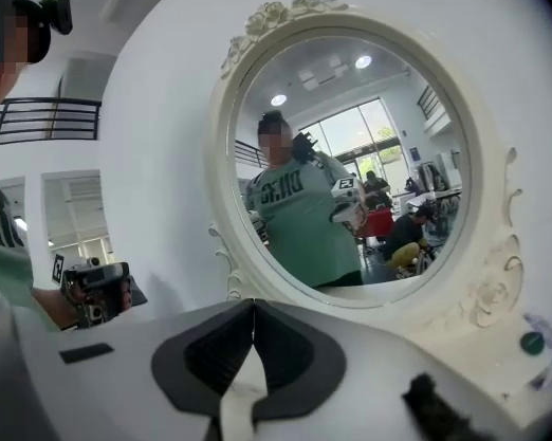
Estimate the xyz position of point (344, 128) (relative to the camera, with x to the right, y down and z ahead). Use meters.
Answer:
(0.124, -0.161, 0.256)

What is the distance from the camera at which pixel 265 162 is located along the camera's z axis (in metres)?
0.32

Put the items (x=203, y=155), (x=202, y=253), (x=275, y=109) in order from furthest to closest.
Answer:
(x=202, y=253) → (x=203, y=155) → (x=275, y=109)

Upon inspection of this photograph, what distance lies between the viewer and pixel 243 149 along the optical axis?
1.099 feet

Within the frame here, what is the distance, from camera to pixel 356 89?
22.7cm

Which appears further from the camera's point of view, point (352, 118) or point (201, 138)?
point (201, 138)

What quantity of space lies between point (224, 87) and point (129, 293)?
465mm

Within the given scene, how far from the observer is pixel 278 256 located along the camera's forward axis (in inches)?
13.31

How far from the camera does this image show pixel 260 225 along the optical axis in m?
0.34

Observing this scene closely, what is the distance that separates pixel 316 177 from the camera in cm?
29.3

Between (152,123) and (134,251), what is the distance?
2.480 feet

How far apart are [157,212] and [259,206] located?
46.7cm

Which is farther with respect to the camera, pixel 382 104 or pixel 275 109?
pixel 275 109

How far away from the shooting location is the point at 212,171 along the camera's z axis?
33.7 centimetres

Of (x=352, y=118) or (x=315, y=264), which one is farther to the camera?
(x=315, y=264)

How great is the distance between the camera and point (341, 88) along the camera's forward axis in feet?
0.78

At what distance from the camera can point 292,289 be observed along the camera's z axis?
325 mm

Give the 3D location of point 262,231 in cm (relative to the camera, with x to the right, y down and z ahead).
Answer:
(-2.8, 2.3, 34.5)

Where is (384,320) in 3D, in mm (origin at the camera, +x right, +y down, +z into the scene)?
(203, 179, 240)

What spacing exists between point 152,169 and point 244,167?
1.465ft

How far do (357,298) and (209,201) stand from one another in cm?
38.3

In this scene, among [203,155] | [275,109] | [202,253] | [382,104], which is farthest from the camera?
[202,253]

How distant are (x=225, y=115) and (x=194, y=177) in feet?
0.60
